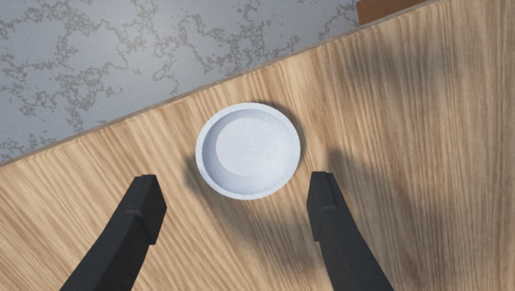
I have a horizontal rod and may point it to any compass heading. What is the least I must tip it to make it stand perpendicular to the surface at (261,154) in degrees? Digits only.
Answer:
90
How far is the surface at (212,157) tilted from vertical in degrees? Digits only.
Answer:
41
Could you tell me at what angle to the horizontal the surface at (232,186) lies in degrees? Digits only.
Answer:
58
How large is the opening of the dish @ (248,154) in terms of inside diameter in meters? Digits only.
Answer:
0.050
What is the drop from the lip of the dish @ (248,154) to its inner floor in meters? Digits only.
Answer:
0.010
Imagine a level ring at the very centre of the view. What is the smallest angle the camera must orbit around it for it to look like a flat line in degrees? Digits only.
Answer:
69
